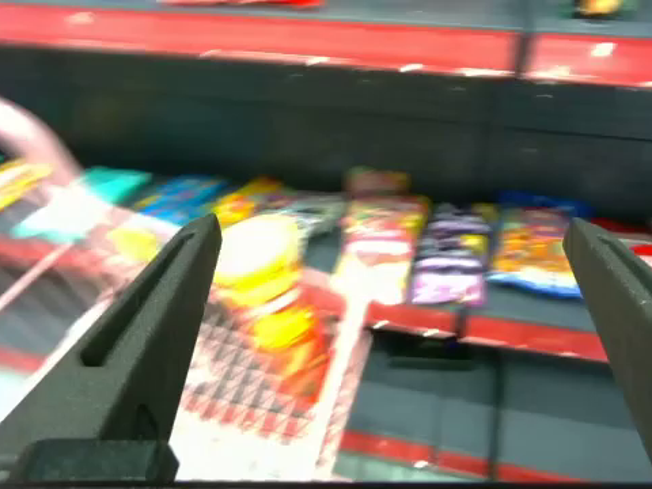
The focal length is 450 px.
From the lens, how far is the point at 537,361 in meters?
1.014

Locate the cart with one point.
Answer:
(29, 129)

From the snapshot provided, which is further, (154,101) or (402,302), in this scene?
(154,101)

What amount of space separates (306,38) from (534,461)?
921 millimetres

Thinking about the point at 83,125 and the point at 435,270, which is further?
the point at 83,125

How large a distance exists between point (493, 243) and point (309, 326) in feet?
1.472

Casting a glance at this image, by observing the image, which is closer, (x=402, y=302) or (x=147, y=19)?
(x=147, y=19)

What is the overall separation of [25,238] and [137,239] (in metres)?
0.422

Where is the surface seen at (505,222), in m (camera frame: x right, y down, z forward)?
(0.327, -0.040, 0.768)

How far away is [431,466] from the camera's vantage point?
91.6cm

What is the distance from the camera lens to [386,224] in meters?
0.778

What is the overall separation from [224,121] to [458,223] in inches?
20.07

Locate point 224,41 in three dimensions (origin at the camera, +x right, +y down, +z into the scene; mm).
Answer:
(-108, -222, 493)

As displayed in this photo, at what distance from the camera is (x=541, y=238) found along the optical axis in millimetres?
731

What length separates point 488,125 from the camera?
0.767 meters

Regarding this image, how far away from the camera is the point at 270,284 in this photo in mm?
376

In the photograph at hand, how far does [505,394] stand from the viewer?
3.216 feet

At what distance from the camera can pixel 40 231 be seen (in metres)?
0.863
